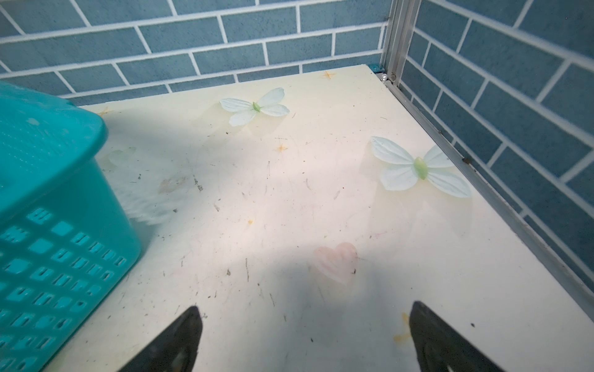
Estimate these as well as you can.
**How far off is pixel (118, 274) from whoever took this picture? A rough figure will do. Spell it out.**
One hundred sixty-four millimetres

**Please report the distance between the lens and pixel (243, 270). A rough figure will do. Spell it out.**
One hundred sixty-seven millimetres

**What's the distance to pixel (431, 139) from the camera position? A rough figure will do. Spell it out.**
Two hundred fifty millimetres

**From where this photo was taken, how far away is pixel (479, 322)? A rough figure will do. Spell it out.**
One hundred thirty-nine millimetres

